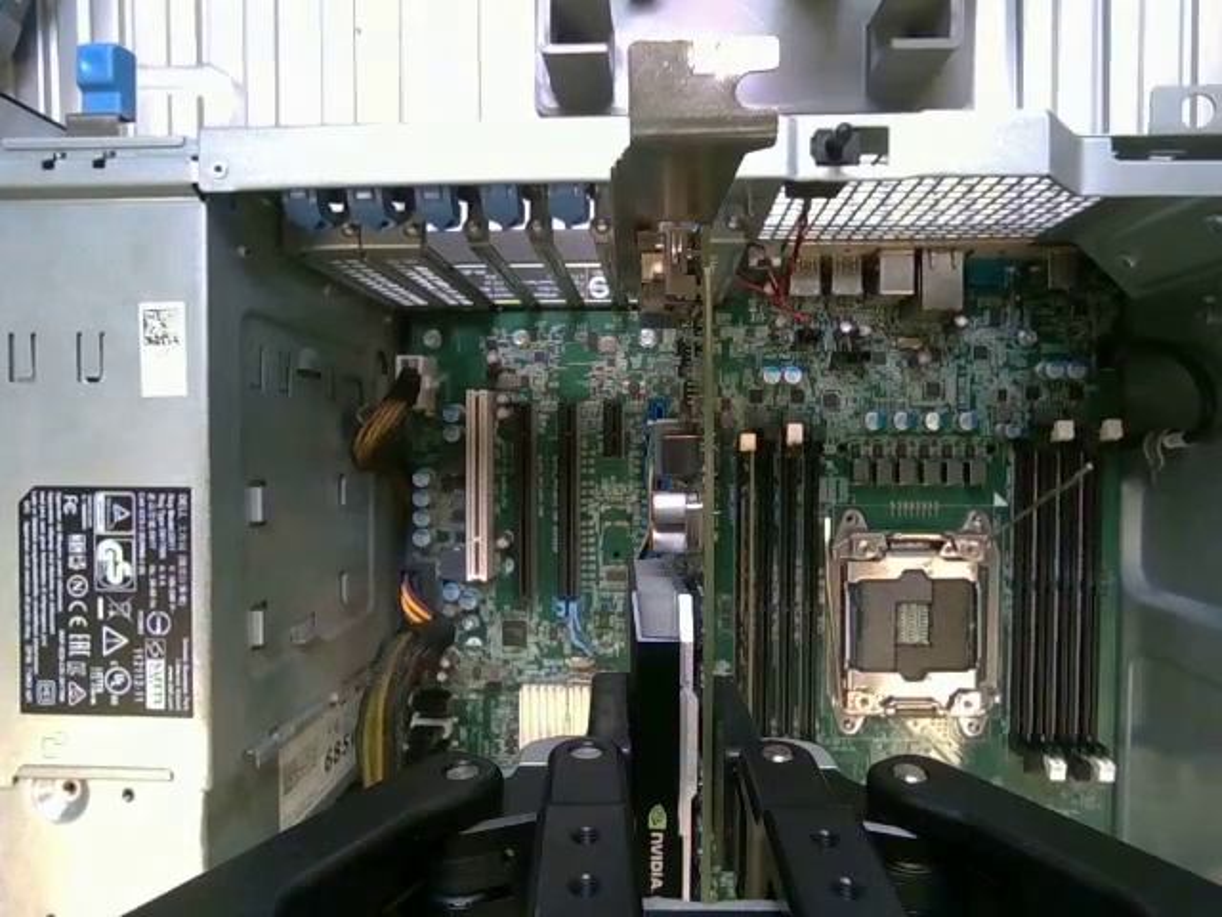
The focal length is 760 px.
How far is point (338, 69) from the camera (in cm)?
36.5
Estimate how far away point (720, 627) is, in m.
0.346
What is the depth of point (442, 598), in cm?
34.7
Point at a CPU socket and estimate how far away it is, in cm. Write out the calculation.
Position in the image: (913, 635)
Edges: (912, 714), (914, 533)
Apparent size = √((914 − 912)² + (714 − 533)²) = 181 px
Real size ≈ 8.1 cm
Depth = focal length × real size / apparent size = 760 × 8.1 / 181 = 34.0 cm
